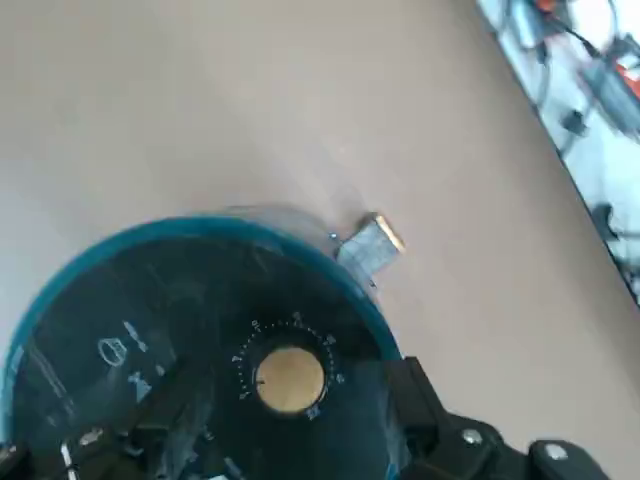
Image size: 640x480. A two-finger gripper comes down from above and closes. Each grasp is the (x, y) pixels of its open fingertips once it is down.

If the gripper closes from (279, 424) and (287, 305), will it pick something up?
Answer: Yes

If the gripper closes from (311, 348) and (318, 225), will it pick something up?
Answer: No

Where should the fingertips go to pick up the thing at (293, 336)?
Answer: [[227, 354], [348, 377]]

